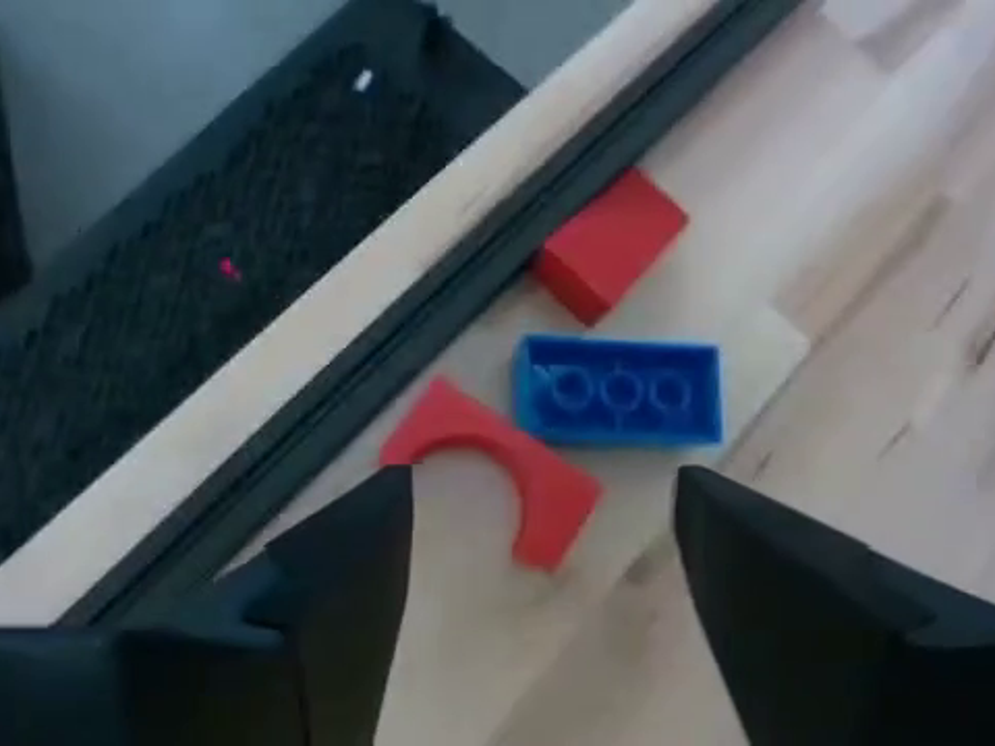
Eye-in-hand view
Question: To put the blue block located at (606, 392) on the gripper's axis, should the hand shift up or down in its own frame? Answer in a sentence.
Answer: The gripper should go down.

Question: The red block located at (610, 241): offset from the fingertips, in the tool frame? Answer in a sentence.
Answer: The gripper should go 0.031 m to the right, 0.022 m up and 0.130 m forward.

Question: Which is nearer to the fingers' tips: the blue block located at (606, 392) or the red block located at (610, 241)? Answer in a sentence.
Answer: The closer one is the blue block.

